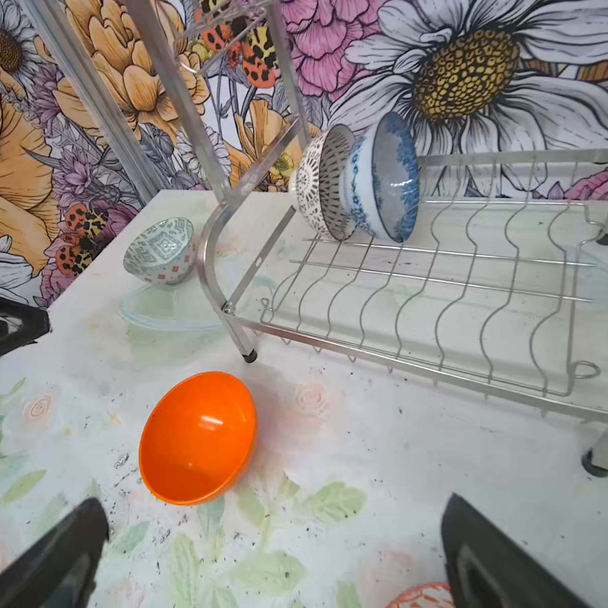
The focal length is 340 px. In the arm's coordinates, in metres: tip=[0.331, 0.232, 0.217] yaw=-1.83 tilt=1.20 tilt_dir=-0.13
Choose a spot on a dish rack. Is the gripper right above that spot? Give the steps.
Dish rack: pixel (452, 294)
Spot straight below the gripper: (360, 587)
Gap right in the picture: about 0.140 m
Gap up in the picture: about 0.235 m
Picture right, in the arm's axes = (cos(yaw), sin(yaw)) = (cos(-1.83), sin(-1.83)) = (-0.256, -0.967)
Picture up, in the arm's axes = (-sin(yaw), cos(yaw)) = (0.967, -0.256)
Move = gap right * picture right + gap up * picture up = 0.140 * (-0.256, -0.967) + 0.235 * (0.967, -0.256) = (0.191, -0.196) m
Goal = tip + move = (0.331, 0.232) + (0.191, -0.196) = (0.522, 0.036) m
Distance to move = sqrt(0.191^2 + (-0.196)^2) = 0.274 m
Lined up (within 0.02 m)? 0.274 >= 0.02, so no
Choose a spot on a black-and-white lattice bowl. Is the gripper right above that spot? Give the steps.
Black-and-white lattice bowl: pixel (315, 189)
Spot straight below the gripper: (360, 587)
Gap right in the picture: about 0.023 m (measured in the arm's xy plane; from this camera angle, the point appears left of the landing spot)
Gap up in the picture: about 0.294 m
Picture right, in the arm's axes = (cos(yaw), sin(yaw)) = (cos(-1.83), sin(-1.83)) = (-0.256, -0.967)
Picture up, in the arm's axes = (-sin(yaw), cos(yaw)) = (0.967, -0.256)
Move = gap right * picture right + gap up * picture up = 0.023 * (-0.256, -0.967) + 0.294 * (0.967, -0.256) = (0.278, -0.098) m
Goal = tip + move = (0.331, 0.232) + (0.278, -0.098) = (0.609, 0.134) m
Distance to move = sqrt(0.278^2 + (-0.098)^2) = 0.295 m
Lined up (within 0.02 m)? 0.295 >= 0.02, so no
